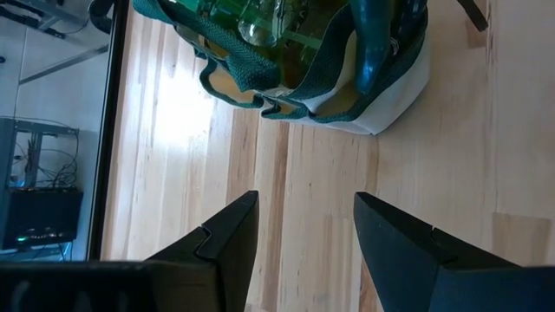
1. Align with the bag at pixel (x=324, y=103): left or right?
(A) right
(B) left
A
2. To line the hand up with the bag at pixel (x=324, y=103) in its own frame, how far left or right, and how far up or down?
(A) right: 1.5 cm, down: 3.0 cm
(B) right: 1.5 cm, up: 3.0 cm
B
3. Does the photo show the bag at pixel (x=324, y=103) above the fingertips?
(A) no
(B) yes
B
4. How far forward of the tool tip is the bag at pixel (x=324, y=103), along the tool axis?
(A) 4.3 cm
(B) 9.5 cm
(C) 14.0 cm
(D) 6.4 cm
D
